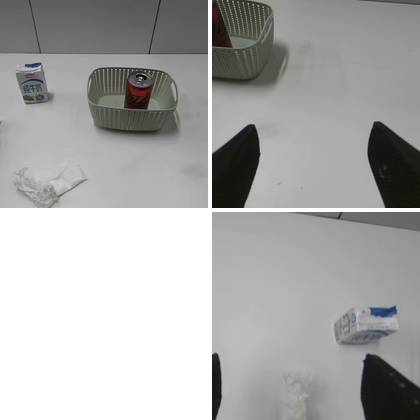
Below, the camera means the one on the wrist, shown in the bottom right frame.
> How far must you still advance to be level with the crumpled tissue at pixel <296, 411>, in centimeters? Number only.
22.9
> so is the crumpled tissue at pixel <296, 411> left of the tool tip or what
No
